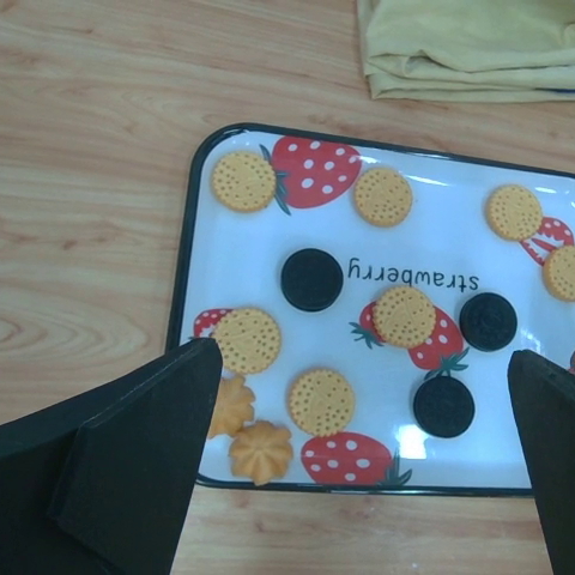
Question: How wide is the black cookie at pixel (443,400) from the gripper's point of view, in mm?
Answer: 47

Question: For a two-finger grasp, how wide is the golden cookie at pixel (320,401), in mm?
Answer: 48

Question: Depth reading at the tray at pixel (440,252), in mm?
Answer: 420

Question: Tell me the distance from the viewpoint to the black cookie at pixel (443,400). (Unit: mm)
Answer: 391

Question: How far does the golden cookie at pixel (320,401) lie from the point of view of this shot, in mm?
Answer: 372

